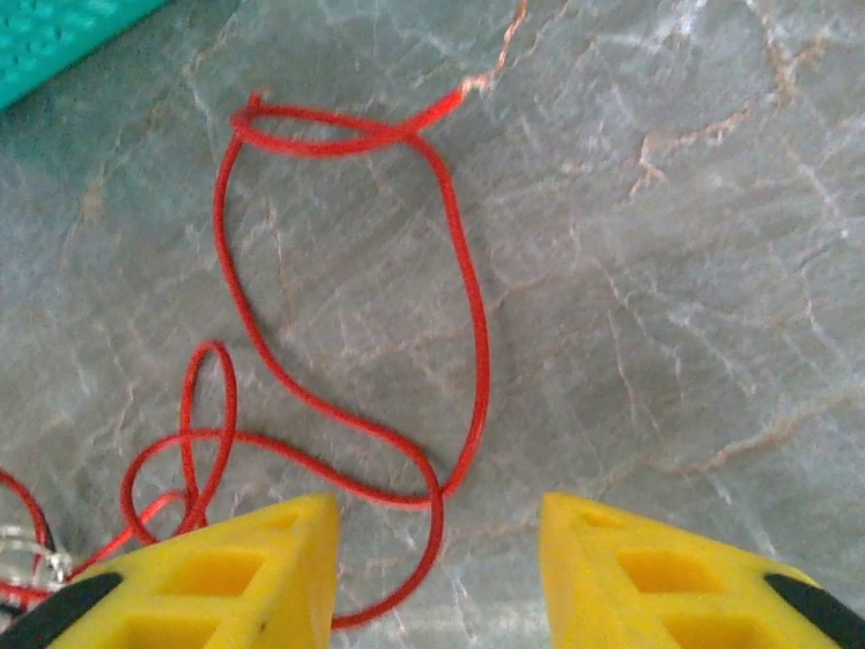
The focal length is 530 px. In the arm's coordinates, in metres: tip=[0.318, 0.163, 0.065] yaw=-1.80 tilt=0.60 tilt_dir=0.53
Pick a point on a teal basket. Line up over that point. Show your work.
Teal basket: pixel (46, 34)
Where the gripper would land: (517, 450)
Error right in the image: about -0.144 m
Error up in the image: about 0.123 m
Image right, in the arm's axes = (cos(yaw), sin(yaw)) = (cos(-1.80), sin(-1.80)) = (-0.227, -0.974)
Image up, in the arm's axes = (-sin(yaw), cos(yaw)) = (0.974, -0.227)
Move = error right * image right + error up * image up = -0.144 * (-0.227, -0.974) + 0.123 * (0.974, -0.227) = (0.152, 0.112) m
New position = tip + move = (0.318, 0.163) + (0.152, 0.112) = (0.470, 0.275) m
Length of the move = sqrt(0.152^2 + 0.112^2) = 0.189 m
Lined up to begin with (within 0.02 m)? 0.189 >= 0.02, so no
